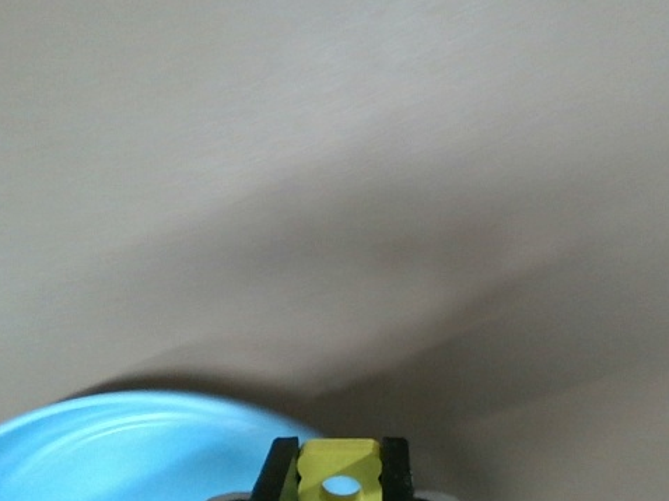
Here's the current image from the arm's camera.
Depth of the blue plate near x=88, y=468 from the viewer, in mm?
197 millimeters
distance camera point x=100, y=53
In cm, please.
18.2 centimeters
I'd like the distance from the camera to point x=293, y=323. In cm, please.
19.1 centimeters
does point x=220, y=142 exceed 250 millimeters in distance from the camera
no
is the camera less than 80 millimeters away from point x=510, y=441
no
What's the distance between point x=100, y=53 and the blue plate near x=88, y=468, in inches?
5.6 inches
